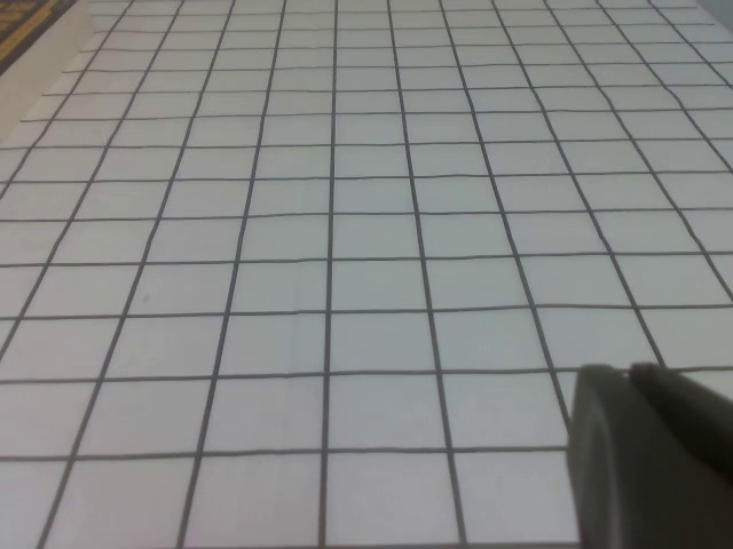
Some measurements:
Which object has the greater depth, the surface at (530,350) or the surface at (489,181)?

surface at (489,181)

The surface at (322,367) or the surface at (30,254): which one is nearer the camera?

surface at (322,367)

From where this photo was taken, how far away is the surface at (614,200)? Use millimeters. Roughly is fine. Leave out the unit.

396

Checking: how far is the surface at (257,378) from my camera right now? Use millimeters. Roughly is fine. Leave out the unit.

297

What depth would a depth sensor at the camera report for the surface at (631,294)? Use millimeters. Roughly is fine. Leave out the unit.

335

